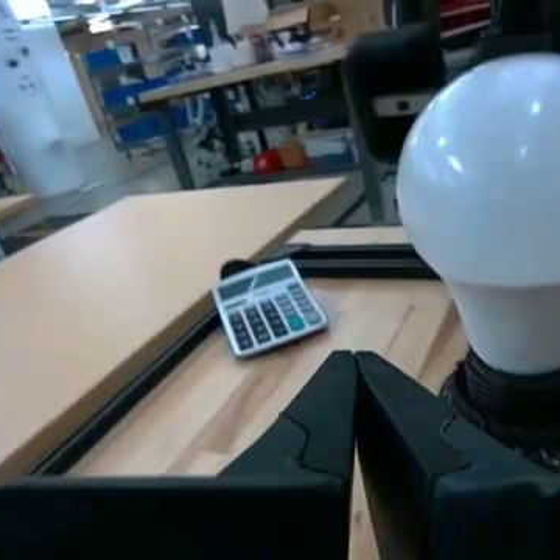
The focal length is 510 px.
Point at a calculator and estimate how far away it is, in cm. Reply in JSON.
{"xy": [269, 311], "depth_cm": 64.5}
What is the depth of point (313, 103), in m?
3.008
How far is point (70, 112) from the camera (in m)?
5.440
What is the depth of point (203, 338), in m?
0.663
